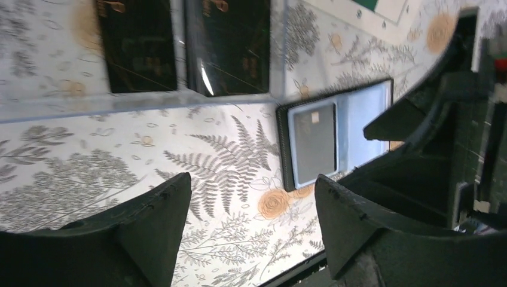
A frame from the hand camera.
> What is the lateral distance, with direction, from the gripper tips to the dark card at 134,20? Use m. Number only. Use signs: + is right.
-0.090
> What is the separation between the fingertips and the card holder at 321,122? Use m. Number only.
0.158
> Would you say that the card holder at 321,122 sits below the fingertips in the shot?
no
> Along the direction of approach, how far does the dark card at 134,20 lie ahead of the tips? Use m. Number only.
0.117
